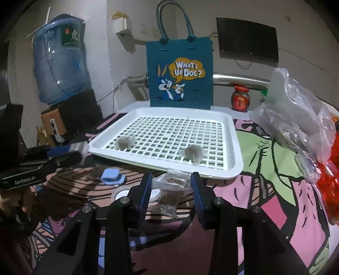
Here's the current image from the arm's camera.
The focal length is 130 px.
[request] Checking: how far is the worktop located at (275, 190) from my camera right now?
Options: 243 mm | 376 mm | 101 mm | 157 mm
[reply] 157 mm
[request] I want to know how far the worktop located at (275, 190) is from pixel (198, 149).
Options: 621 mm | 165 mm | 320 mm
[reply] 165 mm
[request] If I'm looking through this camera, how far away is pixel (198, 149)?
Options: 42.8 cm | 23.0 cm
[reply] 23.0 cm
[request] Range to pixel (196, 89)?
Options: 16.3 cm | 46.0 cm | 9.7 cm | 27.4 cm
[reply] 46.0 cm
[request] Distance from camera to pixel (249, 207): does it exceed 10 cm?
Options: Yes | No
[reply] Yes
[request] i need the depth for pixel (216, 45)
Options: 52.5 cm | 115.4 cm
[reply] 115.4 cm
